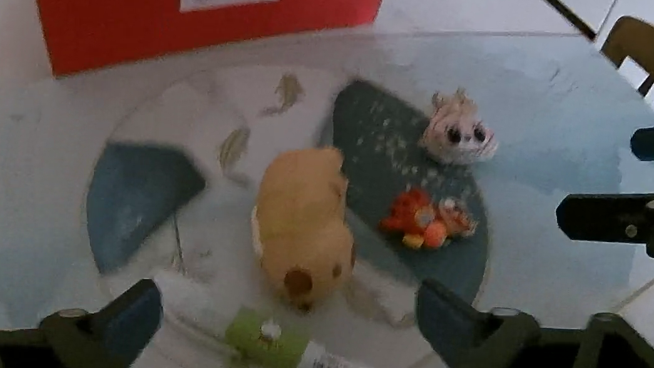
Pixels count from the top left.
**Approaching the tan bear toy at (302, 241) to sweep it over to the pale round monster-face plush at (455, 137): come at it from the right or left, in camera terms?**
left

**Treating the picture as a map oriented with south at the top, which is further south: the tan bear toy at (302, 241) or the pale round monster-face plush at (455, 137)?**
the pale round monster-face plush

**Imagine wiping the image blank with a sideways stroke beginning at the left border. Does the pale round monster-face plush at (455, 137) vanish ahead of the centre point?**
no

